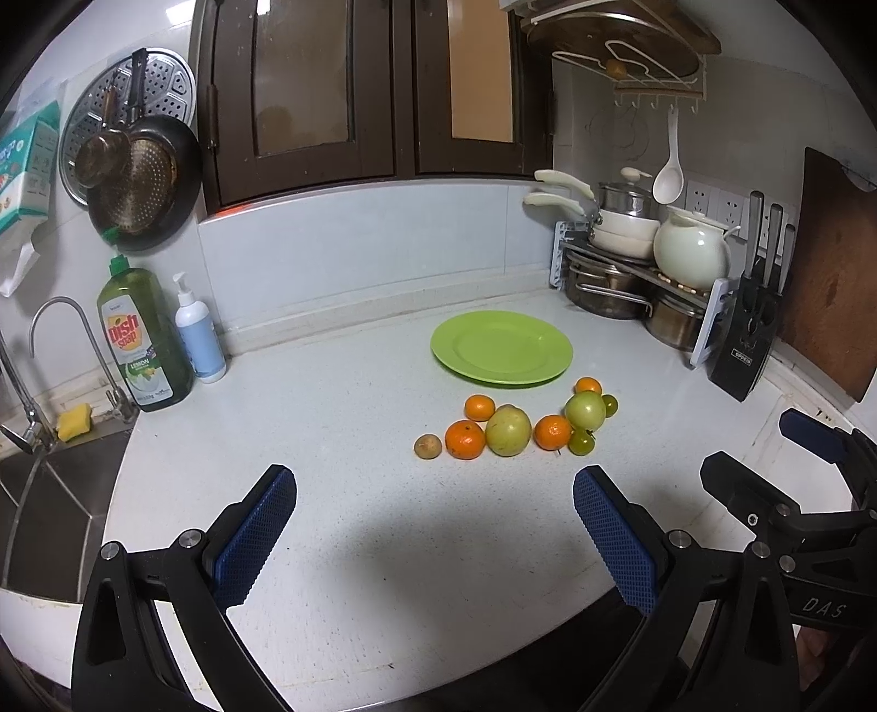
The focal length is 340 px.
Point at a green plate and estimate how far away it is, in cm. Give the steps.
Position in the image: (491, 347)
Edge pixels: (431, 338), (572, 357)
Size in pixels = sqrt((572 - 431)^2 + (357 - 338)^2) = 142 px
Actual size: about 22.2 cm
Distance = focal length * actual size / size in pixels = 340 * 22.2 / 142 = 53.2 cm
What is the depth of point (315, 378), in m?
0.479
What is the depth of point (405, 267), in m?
0.621
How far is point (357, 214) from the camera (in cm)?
52.9
